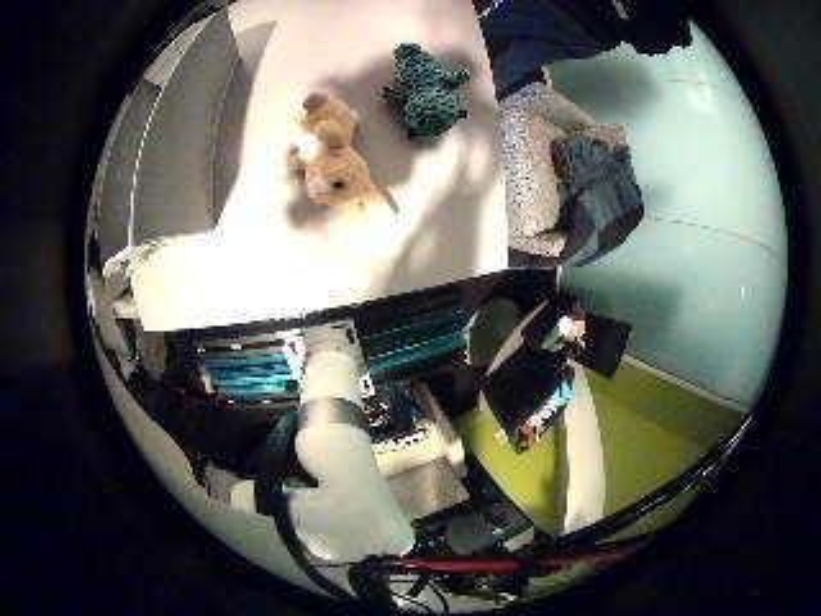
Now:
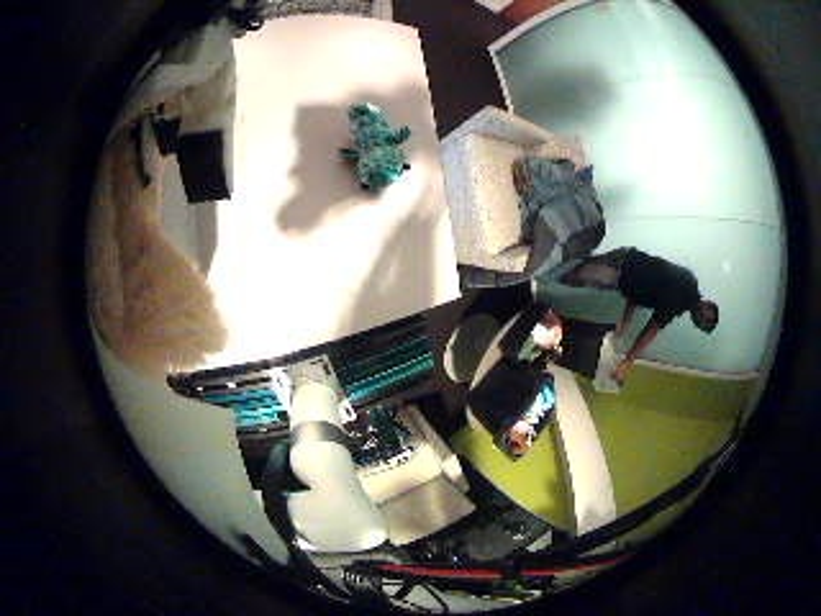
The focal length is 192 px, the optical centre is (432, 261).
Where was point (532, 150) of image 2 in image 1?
[574, 133]
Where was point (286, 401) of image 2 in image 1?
[297, 370]
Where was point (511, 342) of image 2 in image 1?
[535, 331]
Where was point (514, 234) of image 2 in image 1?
[551, 218]
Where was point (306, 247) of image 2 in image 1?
hidden
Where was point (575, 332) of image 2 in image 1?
[595, 328]
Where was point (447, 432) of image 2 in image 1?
[453, 415]
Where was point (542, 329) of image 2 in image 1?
[568, 321]
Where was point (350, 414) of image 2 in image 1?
[369, 389]
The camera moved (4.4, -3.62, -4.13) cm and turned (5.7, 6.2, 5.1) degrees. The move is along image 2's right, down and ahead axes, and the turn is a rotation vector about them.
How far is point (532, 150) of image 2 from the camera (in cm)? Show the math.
Match in image 1: (574, 133)
Lens distortion: too large to triangulate
Depth ~ 110.4 cm
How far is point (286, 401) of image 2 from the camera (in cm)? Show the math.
Match in image 1: (297, 370)
Lens distortion: too large to triangulate
Depth ~ 27.7 cm
